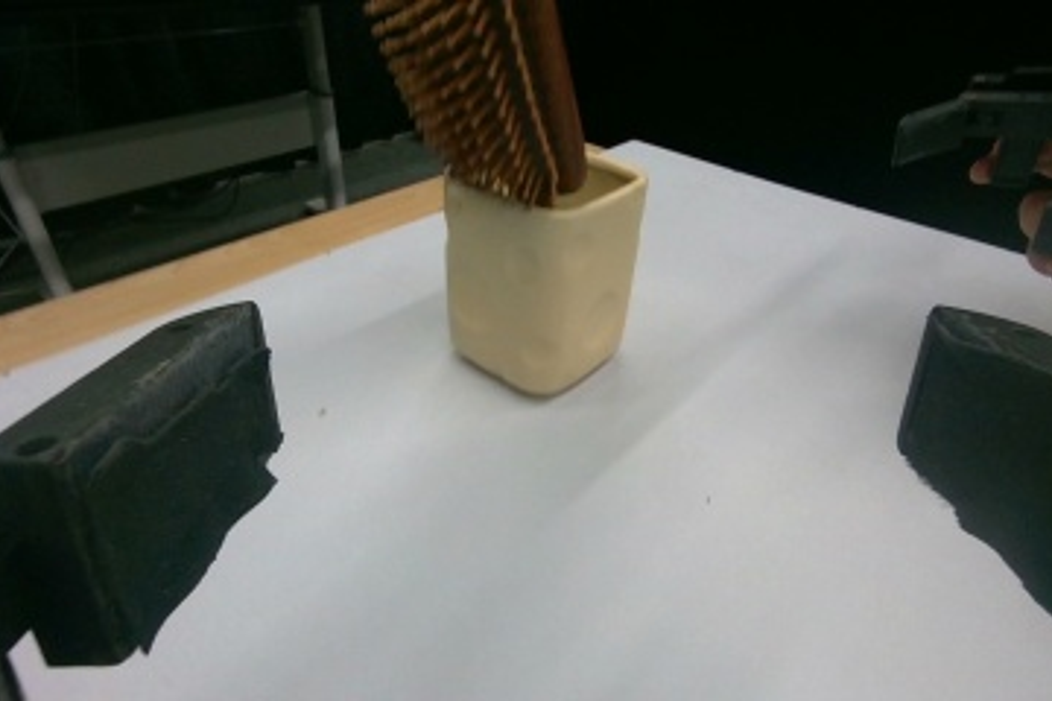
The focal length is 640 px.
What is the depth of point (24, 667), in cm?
21.3
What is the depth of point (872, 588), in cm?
26.2
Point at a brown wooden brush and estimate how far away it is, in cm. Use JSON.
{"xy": [471, 51], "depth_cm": 22.2}
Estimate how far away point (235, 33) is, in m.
1.631
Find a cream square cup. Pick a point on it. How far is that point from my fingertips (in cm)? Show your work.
Where the fingertips would meet: pixel (600, 362), depth ≈ 11.2 cm
Cream square cup: pixel (542, 261), depth ≈ 28.9 cm
Ahead = object depth - fingertip depth = 28.9 - 11.2 = 17.7 cm
Right of the fingertips ≈ -1.1 cm
Down from the fingertips ≈ -4.3 cm
Straight-line distance = √(ahead² + right² + down²) = √(17.7² + (-1.1)² + (-4.3)²) = 18.2 cm
